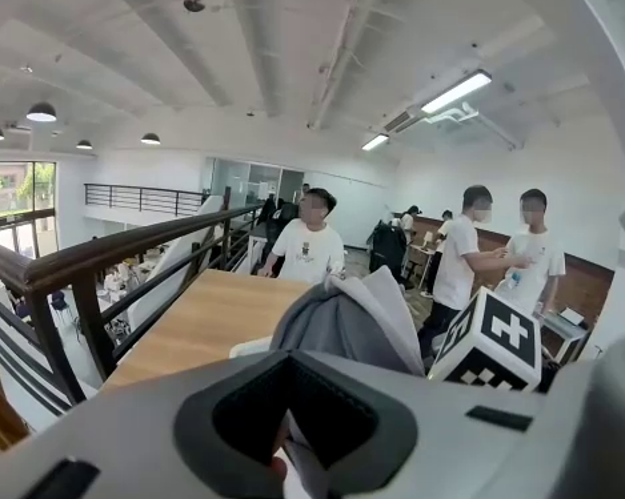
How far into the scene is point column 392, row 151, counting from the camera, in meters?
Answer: The camera is 5.456m from point column 392, row 151.
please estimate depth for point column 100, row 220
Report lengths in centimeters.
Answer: Estimated at 446.0cm.
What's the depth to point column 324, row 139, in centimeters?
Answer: Point column 324, row 139 sits about 518.4cm away.
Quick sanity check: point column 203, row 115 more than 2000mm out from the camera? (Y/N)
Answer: Y
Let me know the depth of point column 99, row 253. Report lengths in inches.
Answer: Close to 15.2in.
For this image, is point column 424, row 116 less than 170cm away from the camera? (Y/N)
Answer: N
